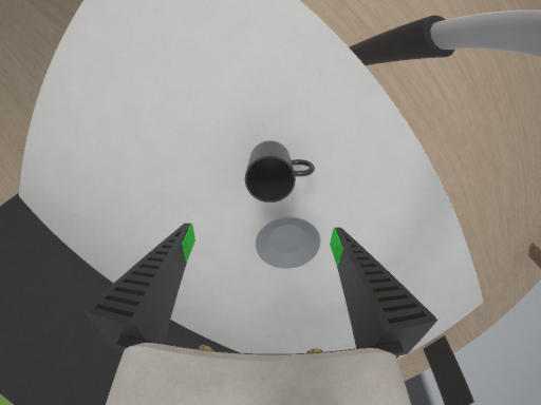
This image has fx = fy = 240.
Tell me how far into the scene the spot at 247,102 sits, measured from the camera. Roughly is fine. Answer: About 15 in
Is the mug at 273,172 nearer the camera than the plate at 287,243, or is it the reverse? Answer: The mug
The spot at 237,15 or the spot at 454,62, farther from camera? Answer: The spot at 454,62
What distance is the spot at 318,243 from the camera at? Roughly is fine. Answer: About 20 in
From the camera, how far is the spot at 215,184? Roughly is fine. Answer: About 18 in
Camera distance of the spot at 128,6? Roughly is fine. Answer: About 11 in
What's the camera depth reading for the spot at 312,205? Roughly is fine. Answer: About 19 in
